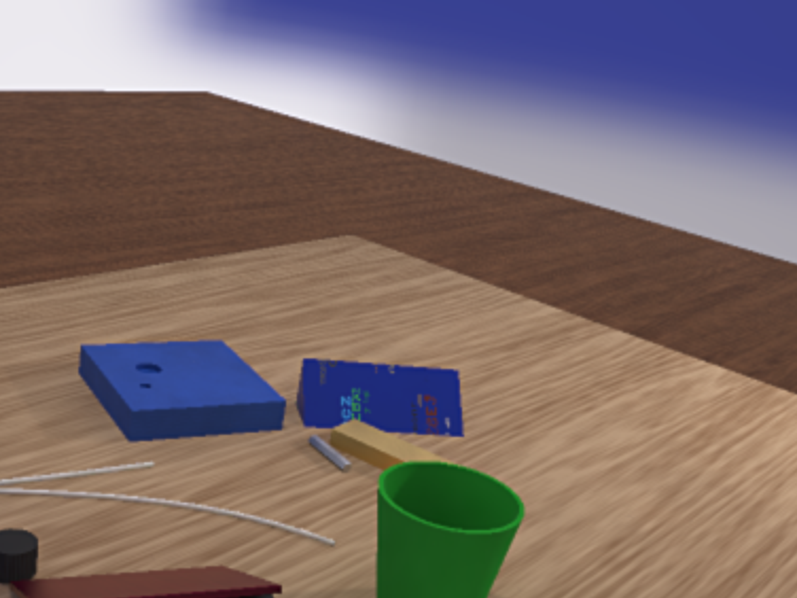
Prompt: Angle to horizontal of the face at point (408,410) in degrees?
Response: 44

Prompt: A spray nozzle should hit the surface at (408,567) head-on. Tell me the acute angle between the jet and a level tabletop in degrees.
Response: 9

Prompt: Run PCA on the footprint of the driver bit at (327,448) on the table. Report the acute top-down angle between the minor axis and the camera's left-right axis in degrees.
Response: 40

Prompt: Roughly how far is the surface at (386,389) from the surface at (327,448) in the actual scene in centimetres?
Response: 10.2

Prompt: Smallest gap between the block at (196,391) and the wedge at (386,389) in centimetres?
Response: 2.0

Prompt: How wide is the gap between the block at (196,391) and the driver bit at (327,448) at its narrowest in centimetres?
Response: 2.9

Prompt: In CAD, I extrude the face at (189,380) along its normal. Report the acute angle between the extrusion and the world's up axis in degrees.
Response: 0

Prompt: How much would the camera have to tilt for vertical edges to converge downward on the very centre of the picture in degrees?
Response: 73

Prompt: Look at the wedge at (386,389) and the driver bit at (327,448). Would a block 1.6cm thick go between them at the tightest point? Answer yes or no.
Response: yes

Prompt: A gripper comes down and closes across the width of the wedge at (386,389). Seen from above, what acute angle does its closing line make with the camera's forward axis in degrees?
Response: 14

